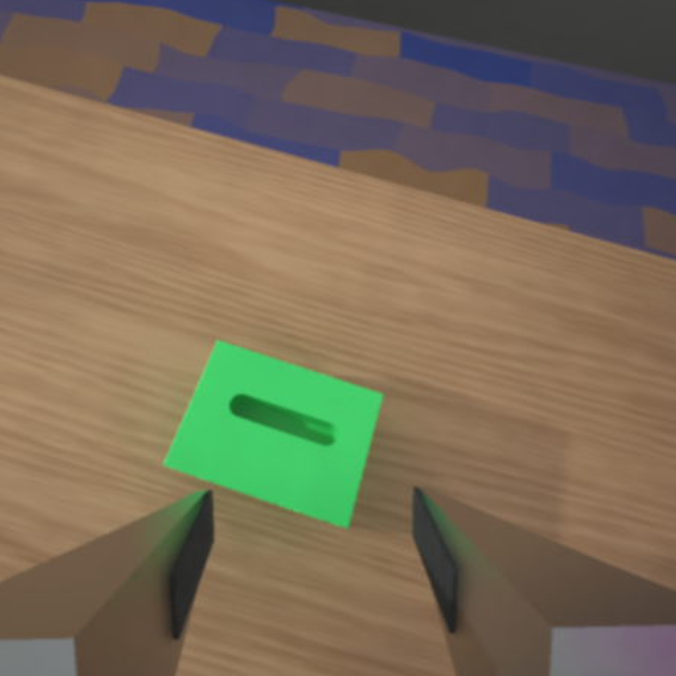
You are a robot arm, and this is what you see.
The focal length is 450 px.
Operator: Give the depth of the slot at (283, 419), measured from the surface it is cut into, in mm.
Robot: About 13 millimetres.
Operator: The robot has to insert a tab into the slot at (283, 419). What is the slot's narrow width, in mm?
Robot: About 8 millimetres.
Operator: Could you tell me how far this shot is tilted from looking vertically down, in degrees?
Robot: About 21 degrees.
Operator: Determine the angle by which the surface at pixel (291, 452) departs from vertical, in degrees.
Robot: About 90 degrees.
